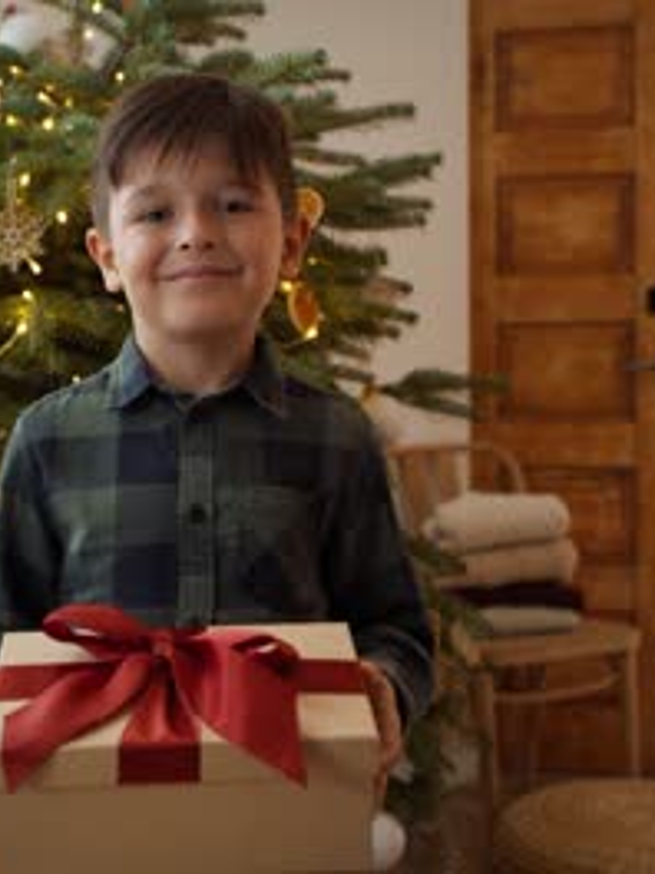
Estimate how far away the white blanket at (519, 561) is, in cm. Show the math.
Edges: (443, 580), (576, 572)
True span ≈ 29.5 cm
Span in the image = √((576 - 443)² + (580 - 572)²) = 133 px
Focal length ≈ 1470 px
Distance from the camera = focal length · true span / span in the image = 1470 · 29.5 / 133 = 326.1 cm
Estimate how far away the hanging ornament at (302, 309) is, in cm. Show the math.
Edges: (293, 279), (312, 339)
True span ≈ 8.0 cm
Span in the image = √((312 - 293)² + (339 - 279)²) = 63 px
Distance from the camera = focal length · true span / span in the image = 1470 · 8.0 / 63 = 186.7 cm
